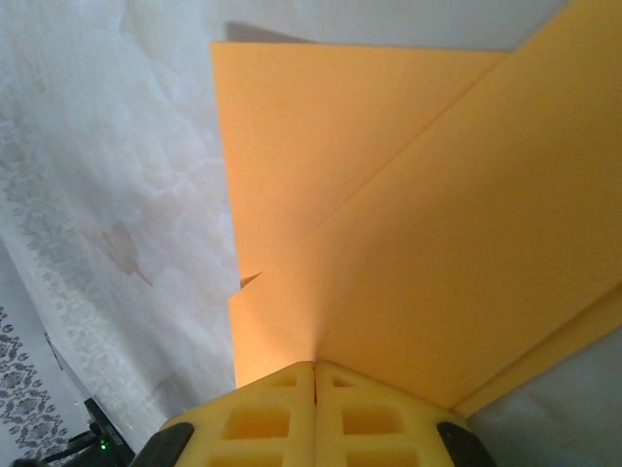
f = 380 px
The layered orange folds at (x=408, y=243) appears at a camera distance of 6 cm.
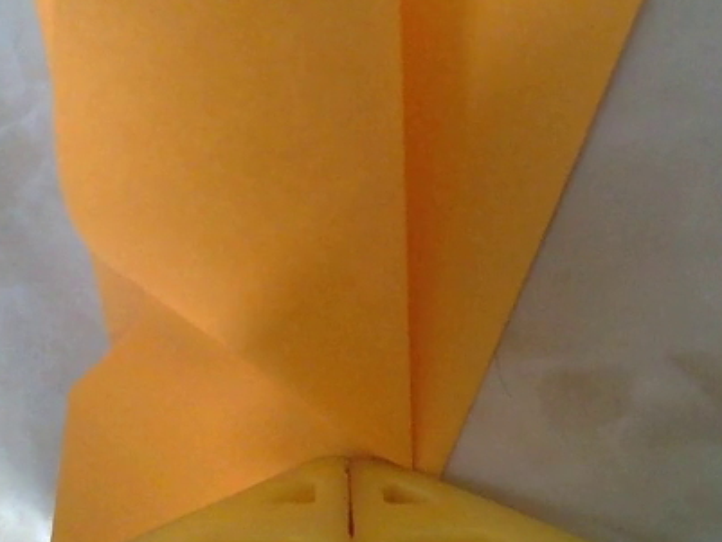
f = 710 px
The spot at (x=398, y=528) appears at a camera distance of 7 cm.
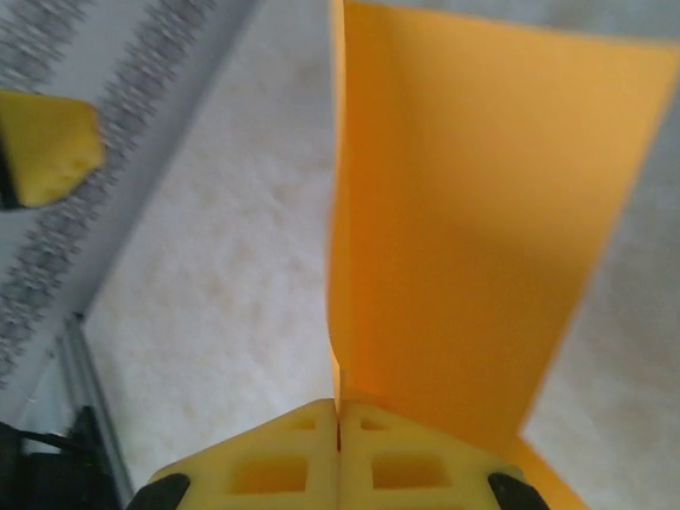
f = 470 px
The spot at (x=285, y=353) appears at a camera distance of 36 cm.
